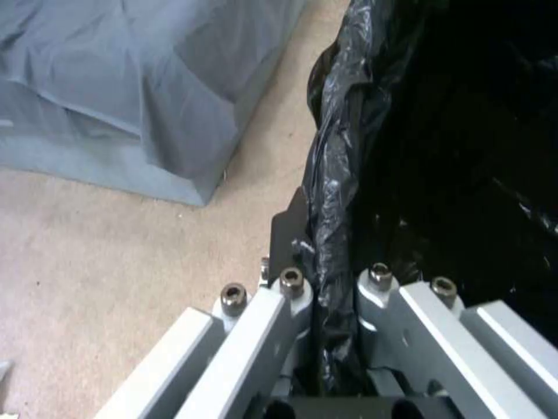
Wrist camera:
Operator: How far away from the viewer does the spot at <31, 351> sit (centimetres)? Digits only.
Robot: 58.0
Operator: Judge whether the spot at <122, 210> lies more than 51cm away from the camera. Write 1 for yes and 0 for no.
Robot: 1
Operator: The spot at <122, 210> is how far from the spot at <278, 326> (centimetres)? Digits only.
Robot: 76.6
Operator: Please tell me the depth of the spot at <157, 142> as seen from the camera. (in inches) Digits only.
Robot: 18.9
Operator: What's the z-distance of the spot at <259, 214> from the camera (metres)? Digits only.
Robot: 0.602
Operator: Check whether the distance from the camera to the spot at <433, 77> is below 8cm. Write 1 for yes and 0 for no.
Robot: 0
